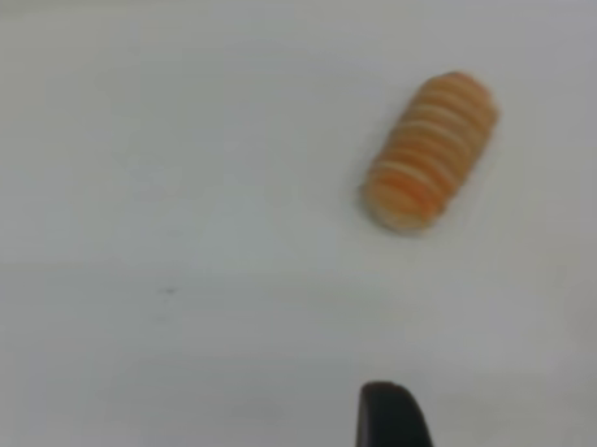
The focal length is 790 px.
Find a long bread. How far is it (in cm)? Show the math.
Pixel: (431, 151)
Opposite edges: (391, 128), (467, 176)
Size in the image = √((467 - 391)² + (176 - 128)²) = 90 px
Actual size ≈ 6.5 cm
Distance from the camera = focal length × actual size / size in the image = 790 × 6.5 / 90 = 57.1 cm
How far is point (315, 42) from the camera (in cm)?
68.4
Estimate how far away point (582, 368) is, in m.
0.51
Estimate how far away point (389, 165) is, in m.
0.56
